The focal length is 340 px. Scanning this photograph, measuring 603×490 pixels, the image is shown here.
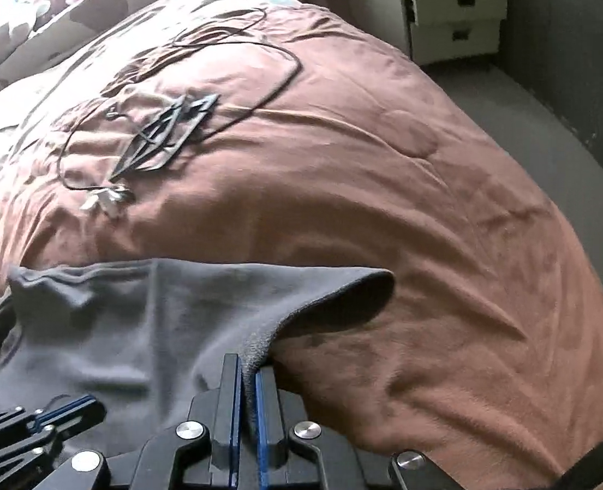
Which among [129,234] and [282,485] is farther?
[129,234]

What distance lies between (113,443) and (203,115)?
0.307 m

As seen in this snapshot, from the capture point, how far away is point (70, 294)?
0.239 meters

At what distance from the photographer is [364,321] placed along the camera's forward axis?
0.206 m

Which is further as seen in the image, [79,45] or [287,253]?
[79,45]

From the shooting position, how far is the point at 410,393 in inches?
7.05

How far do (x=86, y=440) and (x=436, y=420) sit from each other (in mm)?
235

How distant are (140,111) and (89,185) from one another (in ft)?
0.423

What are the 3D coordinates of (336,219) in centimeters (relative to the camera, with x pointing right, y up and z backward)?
(2.5, 1.8, -23.9)

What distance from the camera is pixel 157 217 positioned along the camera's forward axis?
26.2 cm

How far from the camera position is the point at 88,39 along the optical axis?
899mm

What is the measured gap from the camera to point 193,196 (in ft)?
0.861

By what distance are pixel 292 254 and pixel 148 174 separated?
0.543 feet

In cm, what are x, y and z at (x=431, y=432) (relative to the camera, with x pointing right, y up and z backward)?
(8.0, -10.4, -16.4)

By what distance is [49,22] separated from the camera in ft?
2.613

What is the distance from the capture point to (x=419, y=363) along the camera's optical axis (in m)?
0.187

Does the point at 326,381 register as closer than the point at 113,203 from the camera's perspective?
Yes
